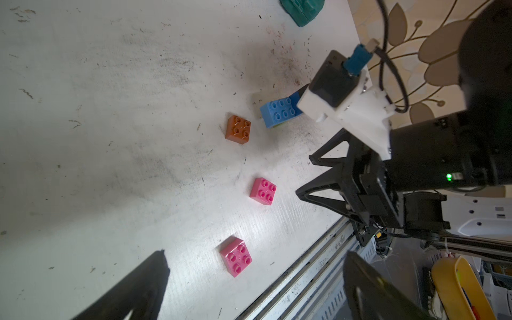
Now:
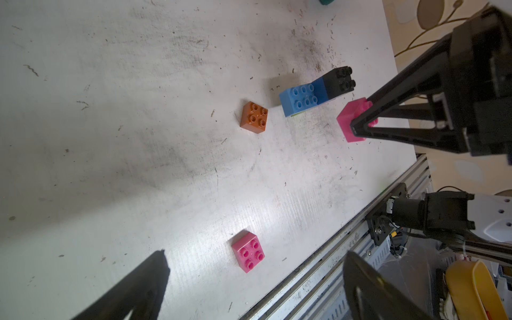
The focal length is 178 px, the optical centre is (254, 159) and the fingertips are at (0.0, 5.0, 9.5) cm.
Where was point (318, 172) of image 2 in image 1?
[302, 178]
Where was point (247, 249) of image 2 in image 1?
[235, 254]
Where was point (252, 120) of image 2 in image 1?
[236, 132]
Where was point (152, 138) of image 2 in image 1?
[141, 152]
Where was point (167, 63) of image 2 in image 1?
[154, 83]
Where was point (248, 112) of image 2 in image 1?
[232, 125]
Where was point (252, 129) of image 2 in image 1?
[237, 140]
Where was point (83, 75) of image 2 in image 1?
[75, 96]
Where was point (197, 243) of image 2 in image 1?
[185, 250]
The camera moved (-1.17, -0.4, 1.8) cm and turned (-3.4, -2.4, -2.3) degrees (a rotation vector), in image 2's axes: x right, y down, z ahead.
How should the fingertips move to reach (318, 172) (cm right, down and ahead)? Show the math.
Same point in image 1: (302, 178)
Lens distortion: small
With the camera's turn undone = (302, 178) rotated by (3.4, 2.4, 2.3) degrees = (309, 170)
Shift in x = 309 - 318 = -9 px, too small to triangulate
Depth: about 33.2 cm
Right of the camera: about 11.9 cm
Down from the camera: about 2.2 cm
Offset = (right, down, depth) - fingertips = (11.9, 2.2, 33.2) - (0.0, 5.0, 9.5) = (11.9, -2.8, 23.7) cm
Would closing now pinch that exact spot? no
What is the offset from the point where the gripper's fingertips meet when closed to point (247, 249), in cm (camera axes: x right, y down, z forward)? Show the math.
Same point in image 1: (235, 254)
Lens distortion: small
With the camera's turn undone = (235, 254) rotated by (3.4, 2.4, 2.3) degrees = (239, 240)
Shift in y = 240 - 249 = -9 px, too small to triangulate
Depth: about 22.5 cm
Right of the camera: about -0.9 cm
Down from the camera: about 10.6 cm
Offset = (right, down, depth) - fingertips = (-0.9, 10.6, 22.5) - (0.0, 5.0, 9.5) = (-0.9, 5.6, 13.0) cm
Would closing now pinch that exact spot? no
